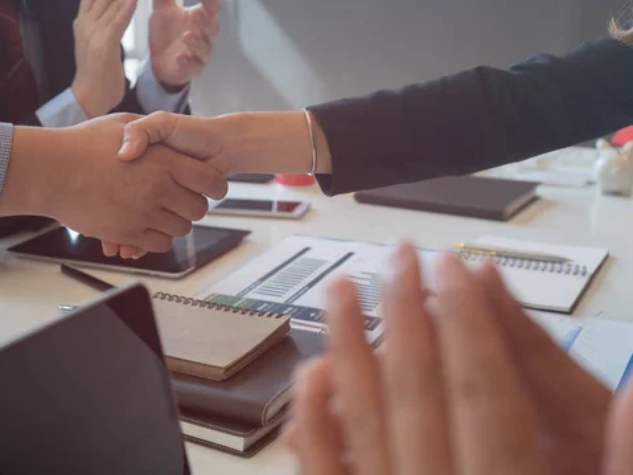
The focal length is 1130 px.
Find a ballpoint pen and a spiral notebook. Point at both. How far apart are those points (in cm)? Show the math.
Ballpoint pen: at (509, 253), depth ~ 119.4 cm
Spiral notebook: at (545, 274), depth ~ 114.5 cm
Difference in the image plane ~ 3.1 cm
Depth difference = 119.4 - 114.5 = 4.9 cm
Distance = sqrt(difference in the image plane**2 + depth difference**2) = sqrt(3.1**2 + 4.9**2) = 5.8 cm
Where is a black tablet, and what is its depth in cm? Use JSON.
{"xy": [147, 265], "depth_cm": 121.3}
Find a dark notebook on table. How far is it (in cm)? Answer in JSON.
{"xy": [457, 196], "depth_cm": 139.8}
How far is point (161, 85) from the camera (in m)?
1.597
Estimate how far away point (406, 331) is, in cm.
64.0
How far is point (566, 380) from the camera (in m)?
0.674
